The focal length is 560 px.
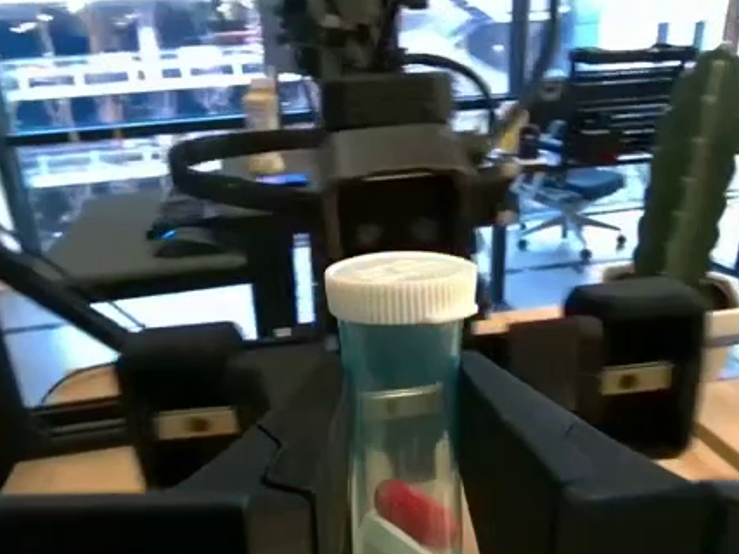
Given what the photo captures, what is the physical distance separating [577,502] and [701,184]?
0.49 metres

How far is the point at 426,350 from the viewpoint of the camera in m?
0.09

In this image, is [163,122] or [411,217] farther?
[163,122]

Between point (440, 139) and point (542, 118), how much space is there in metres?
2.35

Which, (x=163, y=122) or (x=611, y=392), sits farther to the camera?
(x=163, y=122)

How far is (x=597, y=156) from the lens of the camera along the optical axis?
2.23 m

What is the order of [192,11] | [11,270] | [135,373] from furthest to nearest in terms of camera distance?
1. [192,11]
2. [11,270]
3. [135,373]

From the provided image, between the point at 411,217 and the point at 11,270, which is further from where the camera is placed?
the point at 11,270

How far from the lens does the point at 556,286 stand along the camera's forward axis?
289.8cm

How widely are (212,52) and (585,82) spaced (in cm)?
212.0

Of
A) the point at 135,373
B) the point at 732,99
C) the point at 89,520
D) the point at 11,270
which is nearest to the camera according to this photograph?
the point at 89,520

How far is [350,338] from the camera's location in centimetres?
9.5

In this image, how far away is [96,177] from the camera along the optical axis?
3.31 m

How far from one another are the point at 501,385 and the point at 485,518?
2.0 centimetres

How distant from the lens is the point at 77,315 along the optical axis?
512mm

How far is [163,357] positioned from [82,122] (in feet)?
11.74

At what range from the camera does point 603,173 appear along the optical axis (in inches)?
125.38

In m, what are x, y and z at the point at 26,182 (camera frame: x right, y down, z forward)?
(-2.045, -0.563, 3.252)

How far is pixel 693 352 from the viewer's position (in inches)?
7.13

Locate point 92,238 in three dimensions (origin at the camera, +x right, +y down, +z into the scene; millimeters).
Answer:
(-523, -74, 1038)

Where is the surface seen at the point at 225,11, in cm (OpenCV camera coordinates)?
(-82.1, -151.6, 315.8)

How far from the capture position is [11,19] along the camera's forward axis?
2.99 metres

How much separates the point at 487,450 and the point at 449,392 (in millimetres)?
16
